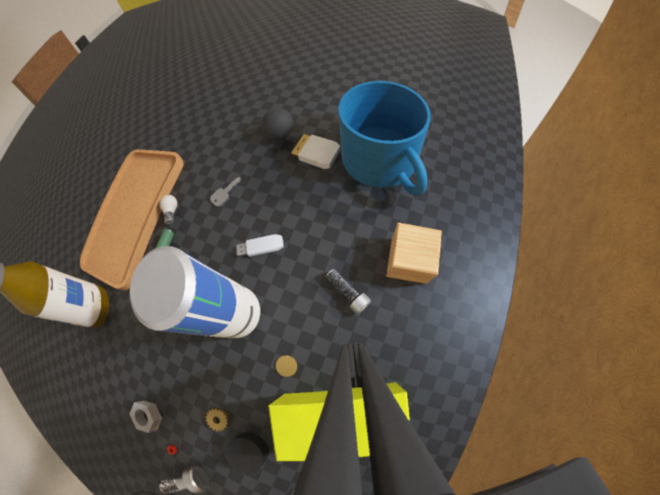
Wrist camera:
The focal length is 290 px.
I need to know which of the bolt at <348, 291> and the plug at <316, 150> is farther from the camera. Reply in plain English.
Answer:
the plug
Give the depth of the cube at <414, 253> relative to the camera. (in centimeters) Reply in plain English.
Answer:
Somewhere near 24 centimetres.
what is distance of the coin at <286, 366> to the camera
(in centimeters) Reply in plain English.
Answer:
The depth is 25 centimetres.
